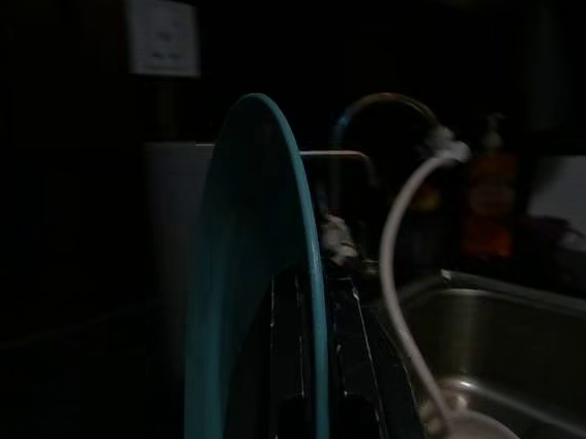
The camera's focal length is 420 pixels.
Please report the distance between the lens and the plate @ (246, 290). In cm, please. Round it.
Around 19cm.
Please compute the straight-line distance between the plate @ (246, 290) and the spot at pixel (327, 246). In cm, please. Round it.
Approximately 42cm.
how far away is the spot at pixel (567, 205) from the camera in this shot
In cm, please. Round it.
Somewhere near 87cm.
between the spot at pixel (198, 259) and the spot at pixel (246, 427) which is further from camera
The spot at pixel (198, 259) is the more distant one.
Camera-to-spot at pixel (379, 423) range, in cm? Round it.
6cm or so.
